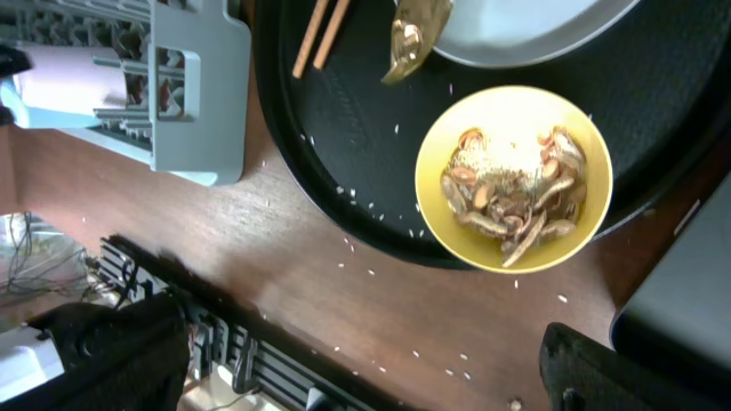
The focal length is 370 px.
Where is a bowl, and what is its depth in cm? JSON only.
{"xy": [511, 110], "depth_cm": 25.4}
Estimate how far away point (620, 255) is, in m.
0.25
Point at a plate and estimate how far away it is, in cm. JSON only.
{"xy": [514, 33], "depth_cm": 25.7}
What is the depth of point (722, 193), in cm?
20.8
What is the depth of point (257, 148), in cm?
40.3
